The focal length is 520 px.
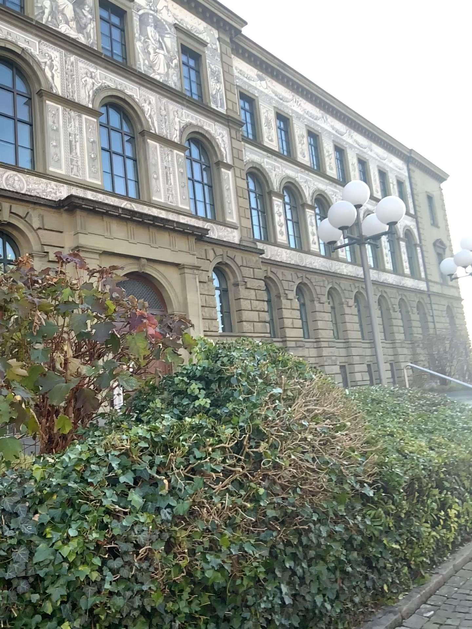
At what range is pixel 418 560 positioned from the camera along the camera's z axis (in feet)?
13.3

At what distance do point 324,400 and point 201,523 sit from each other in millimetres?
1694

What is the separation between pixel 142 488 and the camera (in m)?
2.44

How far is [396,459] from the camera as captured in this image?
14.5 ft

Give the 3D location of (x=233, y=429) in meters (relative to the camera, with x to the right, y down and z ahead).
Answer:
(-0.01, 0.71, 3.03)

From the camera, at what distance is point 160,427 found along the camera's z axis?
8.98ft

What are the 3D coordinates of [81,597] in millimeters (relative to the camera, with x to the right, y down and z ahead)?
(-613, 1155, 2084)

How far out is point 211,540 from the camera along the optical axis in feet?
8.57

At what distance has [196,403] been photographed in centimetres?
309

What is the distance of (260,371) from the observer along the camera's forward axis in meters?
3.77

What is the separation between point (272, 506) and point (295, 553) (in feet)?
1.02

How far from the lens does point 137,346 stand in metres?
3.47

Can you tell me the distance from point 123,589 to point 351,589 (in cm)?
187

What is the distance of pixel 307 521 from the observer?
327 centimetres

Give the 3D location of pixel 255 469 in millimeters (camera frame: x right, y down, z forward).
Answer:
(127, 988, 3195)

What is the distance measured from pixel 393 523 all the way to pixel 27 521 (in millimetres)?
2969

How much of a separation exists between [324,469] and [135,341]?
1519 millimetres
